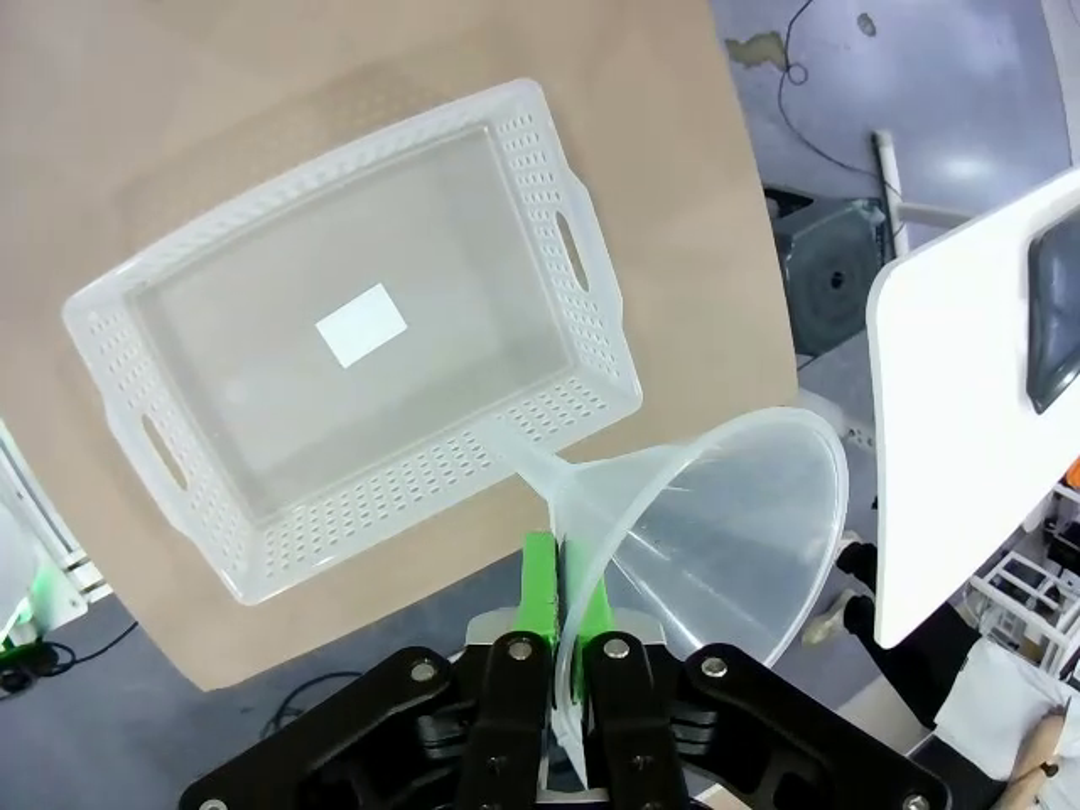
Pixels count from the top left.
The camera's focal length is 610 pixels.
After flipping this image so left swaps with right, is the funnel on the right or left? left
If the funnel were pushed sideways toward the image's nearest edge, would it go left or right? right
